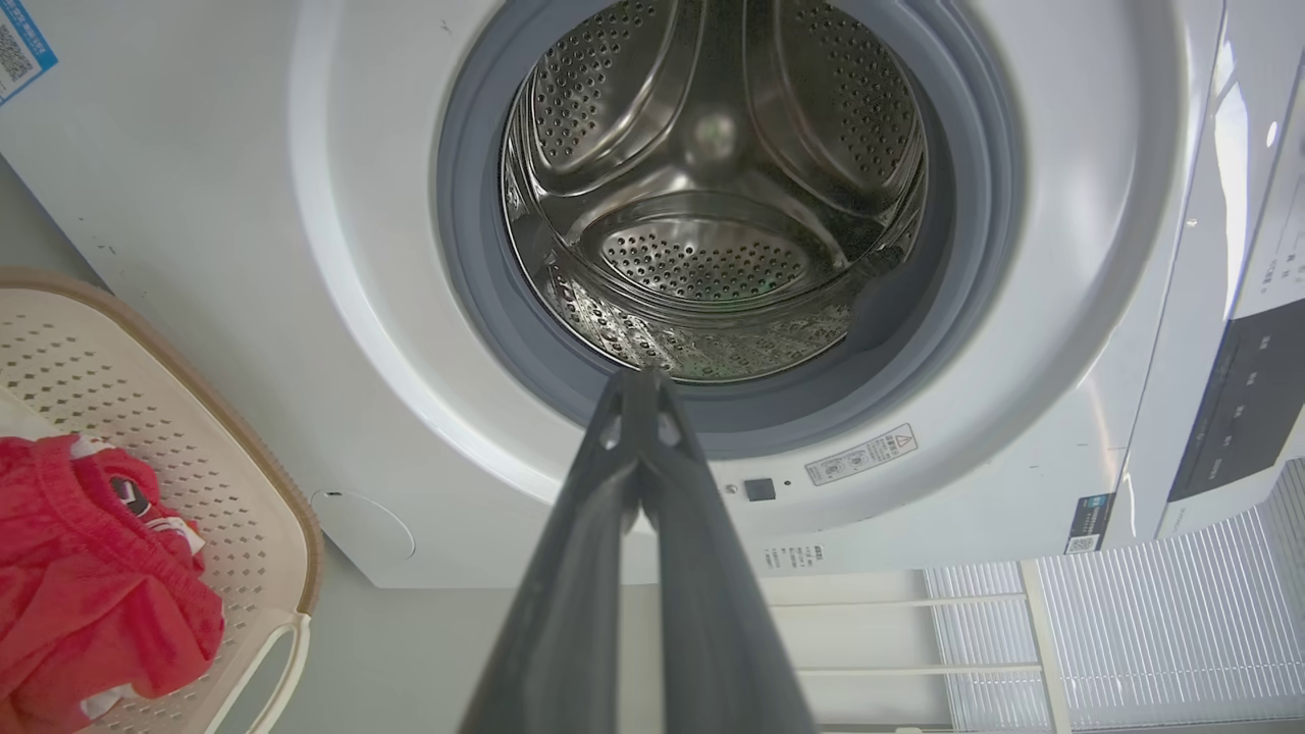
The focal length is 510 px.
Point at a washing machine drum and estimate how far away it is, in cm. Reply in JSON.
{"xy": [722, 225], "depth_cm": 70.1}
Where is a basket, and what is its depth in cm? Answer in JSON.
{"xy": [97, 375], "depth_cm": 32.0}
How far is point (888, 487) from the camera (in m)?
0.385
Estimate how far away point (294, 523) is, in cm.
38.7
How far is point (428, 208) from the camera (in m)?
0.326
